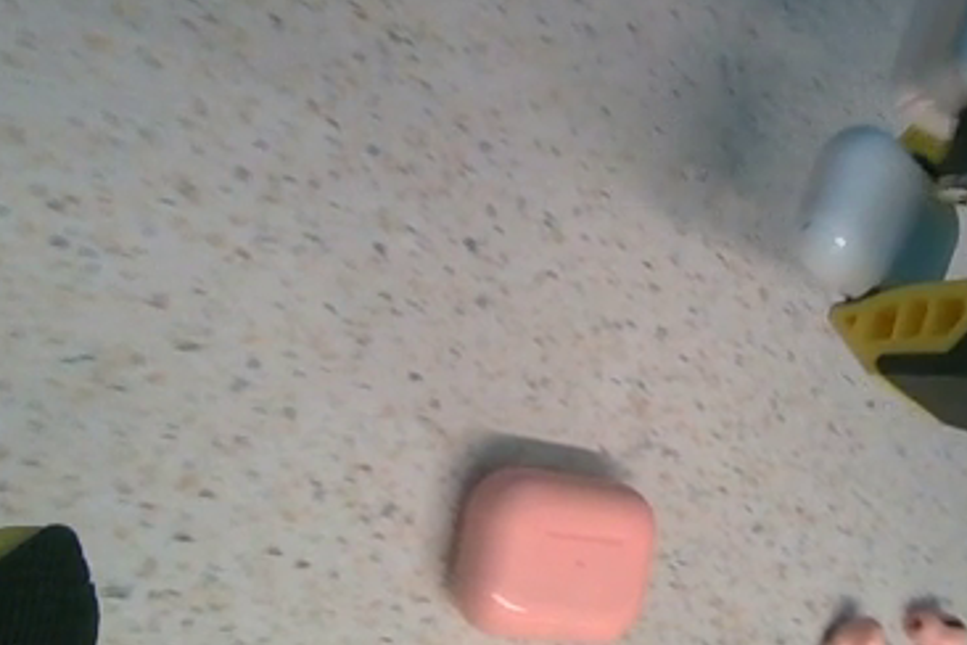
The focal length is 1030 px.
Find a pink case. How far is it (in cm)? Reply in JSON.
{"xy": [556, 553], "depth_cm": 27.4}
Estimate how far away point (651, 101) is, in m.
0.332
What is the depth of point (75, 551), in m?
0.096
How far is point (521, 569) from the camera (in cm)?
26.8
